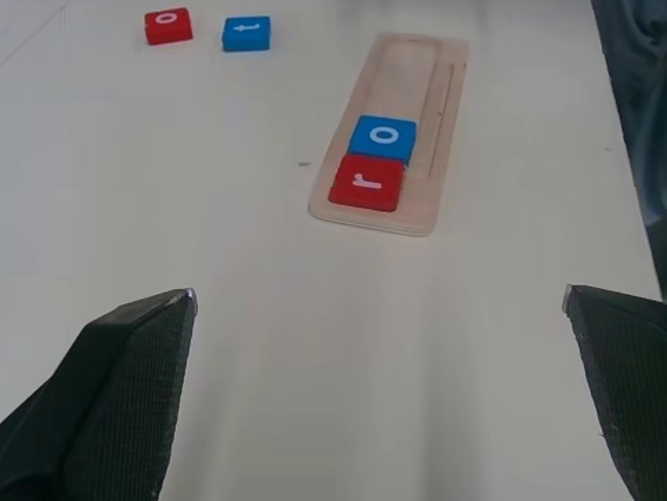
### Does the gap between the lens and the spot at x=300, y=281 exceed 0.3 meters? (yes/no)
no

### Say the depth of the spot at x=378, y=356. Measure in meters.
roughly 0.201 meters

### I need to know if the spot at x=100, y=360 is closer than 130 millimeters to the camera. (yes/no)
yes

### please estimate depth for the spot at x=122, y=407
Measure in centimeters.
roughly 7.0 centimeters

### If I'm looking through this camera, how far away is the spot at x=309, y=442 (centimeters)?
roughly 18.1 centimeters

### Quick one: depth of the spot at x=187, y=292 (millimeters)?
roughly 100 millimeters

